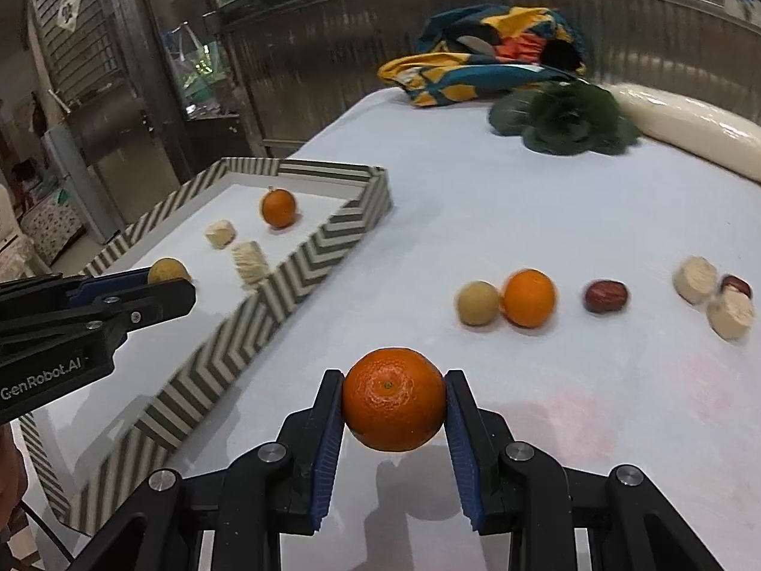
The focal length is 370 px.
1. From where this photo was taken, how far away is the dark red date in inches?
The dark red date sits about 7.2 inches away.
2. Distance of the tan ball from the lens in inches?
Roughly 7.6 inches from the viewpoint.
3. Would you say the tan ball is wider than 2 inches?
No.
